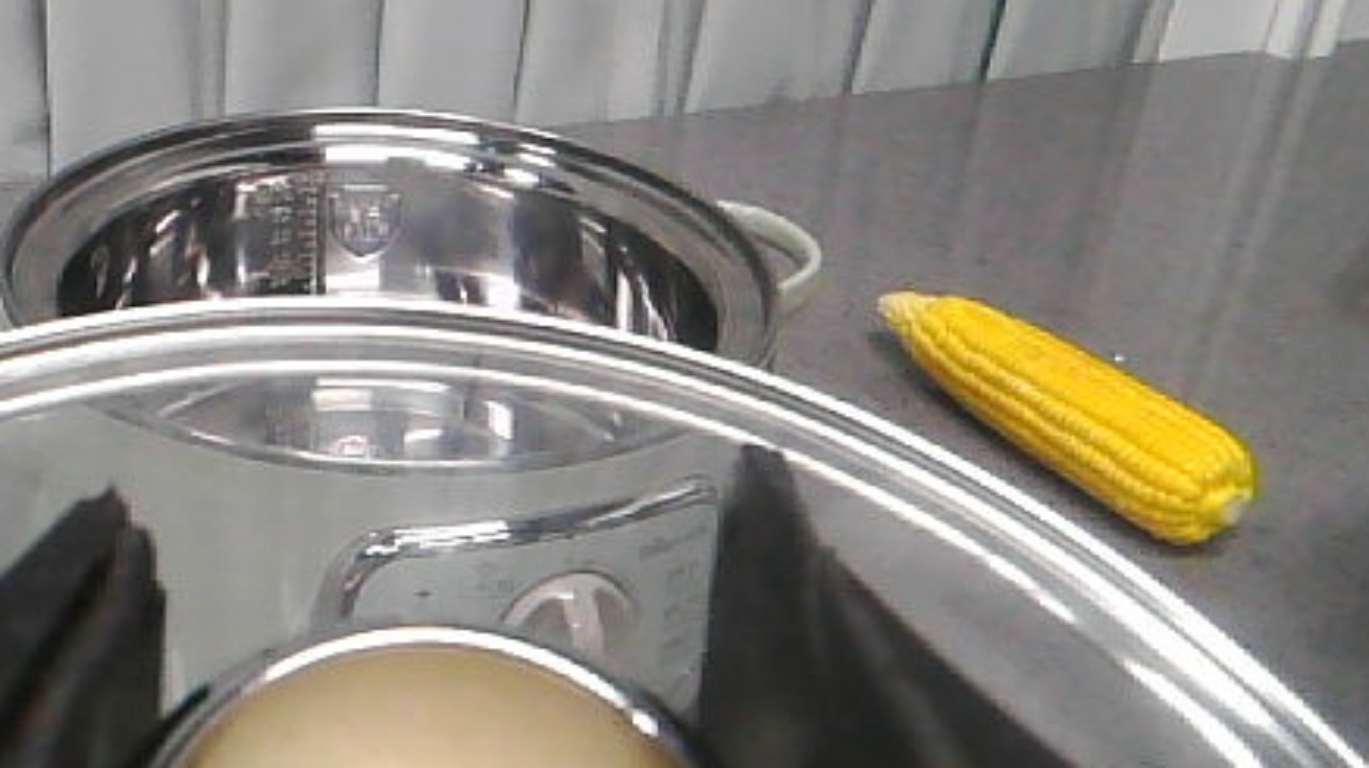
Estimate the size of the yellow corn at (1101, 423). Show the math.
Real size ≈ 17.3 cm
Endpoints: (905, 292), (1238, 515)
Size in the image = √((1238 − 905)² + (515 − 292)²) = 401 px
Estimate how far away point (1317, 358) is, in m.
0.751
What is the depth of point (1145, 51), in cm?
118.3
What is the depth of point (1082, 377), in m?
0.623
